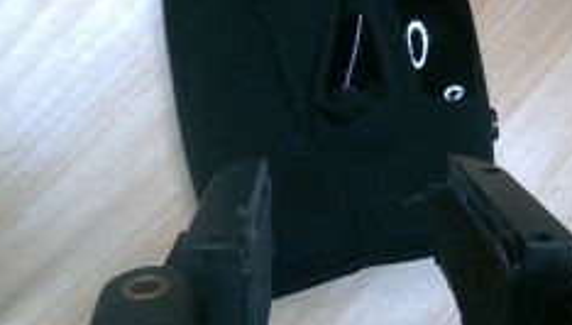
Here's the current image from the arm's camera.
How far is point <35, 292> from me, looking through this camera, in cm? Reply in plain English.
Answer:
Point <35, 292> lies at roughly 15.4 cm from the camera.
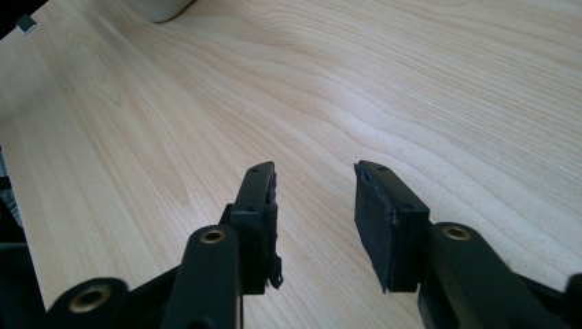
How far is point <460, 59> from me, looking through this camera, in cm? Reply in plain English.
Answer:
Point <460, 59> lies at roughly 19.0 cm from the camera.
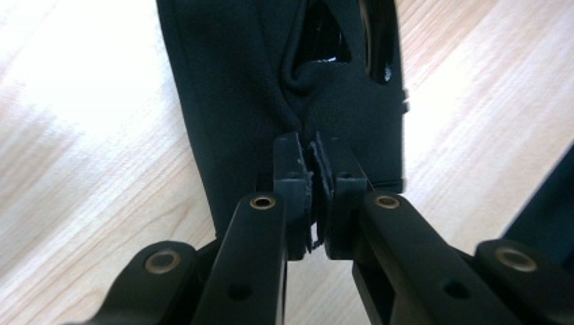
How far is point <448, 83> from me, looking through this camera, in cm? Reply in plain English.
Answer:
Point <448, 83> lies at roughly 14.5 cm from the camera.
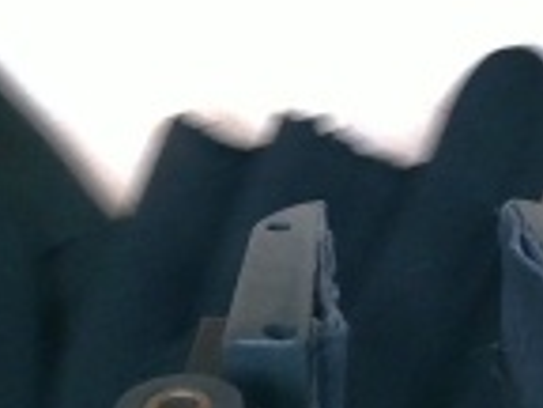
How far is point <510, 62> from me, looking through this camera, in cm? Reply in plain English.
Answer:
Point <510, 62> lies at roughly 16.9 cm from the camera.
